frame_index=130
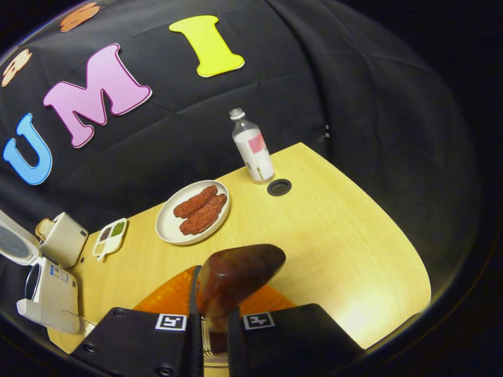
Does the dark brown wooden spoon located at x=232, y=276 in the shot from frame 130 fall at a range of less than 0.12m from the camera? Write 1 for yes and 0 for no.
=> 1
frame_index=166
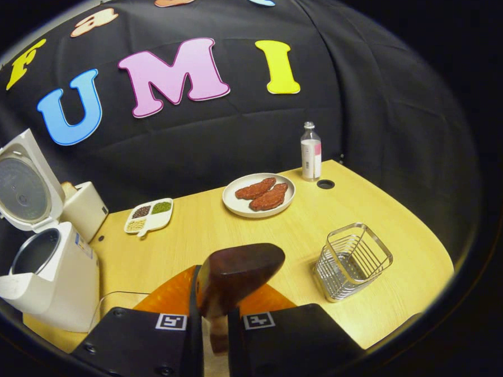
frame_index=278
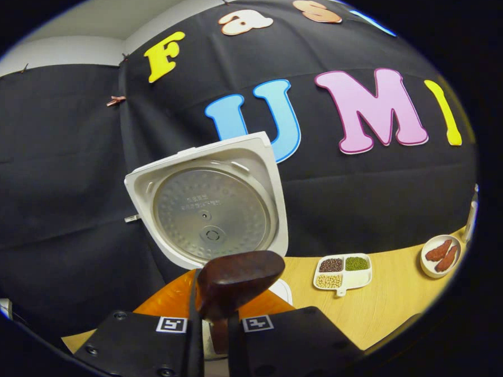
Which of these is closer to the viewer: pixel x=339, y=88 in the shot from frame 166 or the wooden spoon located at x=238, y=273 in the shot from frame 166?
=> The wooden spoon located at x=238, y=273 in the shot from frame 166
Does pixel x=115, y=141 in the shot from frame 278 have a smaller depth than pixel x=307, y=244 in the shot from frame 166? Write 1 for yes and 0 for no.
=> 0
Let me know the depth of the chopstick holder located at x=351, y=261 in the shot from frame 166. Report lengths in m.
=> 0.260m
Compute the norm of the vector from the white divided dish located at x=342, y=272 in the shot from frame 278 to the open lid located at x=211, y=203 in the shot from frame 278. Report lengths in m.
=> 0.419m
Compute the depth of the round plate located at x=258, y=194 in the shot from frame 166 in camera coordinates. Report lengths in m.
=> 0.498m
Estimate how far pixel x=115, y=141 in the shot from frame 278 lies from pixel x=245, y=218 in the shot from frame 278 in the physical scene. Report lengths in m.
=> 1.023m
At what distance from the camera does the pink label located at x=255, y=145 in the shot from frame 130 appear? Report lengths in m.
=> 0.358m
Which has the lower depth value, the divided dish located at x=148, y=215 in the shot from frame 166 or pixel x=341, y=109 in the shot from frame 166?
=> The divided dish located at x=148, y=215 in the shot from frame 166
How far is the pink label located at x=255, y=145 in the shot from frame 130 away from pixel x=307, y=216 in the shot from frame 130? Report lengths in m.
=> 0.185m
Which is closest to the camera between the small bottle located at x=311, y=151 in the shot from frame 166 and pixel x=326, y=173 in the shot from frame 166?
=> The small bottle located at x=311, y=151 in the shot from frame 166
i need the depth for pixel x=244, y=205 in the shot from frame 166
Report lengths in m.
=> 0.478m
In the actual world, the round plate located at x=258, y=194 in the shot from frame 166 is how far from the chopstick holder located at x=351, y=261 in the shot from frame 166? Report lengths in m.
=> 0.317m
